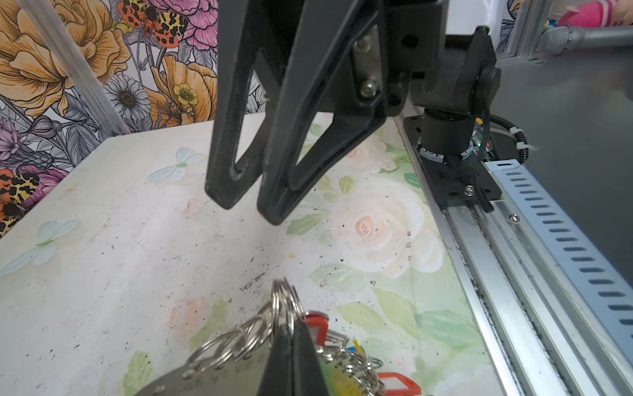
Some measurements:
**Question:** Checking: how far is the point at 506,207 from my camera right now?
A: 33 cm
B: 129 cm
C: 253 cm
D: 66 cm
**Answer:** A

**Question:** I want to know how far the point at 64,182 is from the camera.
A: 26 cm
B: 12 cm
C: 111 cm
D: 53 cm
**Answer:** D

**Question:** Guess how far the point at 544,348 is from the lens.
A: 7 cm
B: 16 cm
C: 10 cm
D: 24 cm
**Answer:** D

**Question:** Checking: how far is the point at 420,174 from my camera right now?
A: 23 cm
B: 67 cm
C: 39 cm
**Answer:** C

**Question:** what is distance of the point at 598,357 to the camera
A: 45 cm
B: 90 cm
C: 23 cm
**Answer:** C

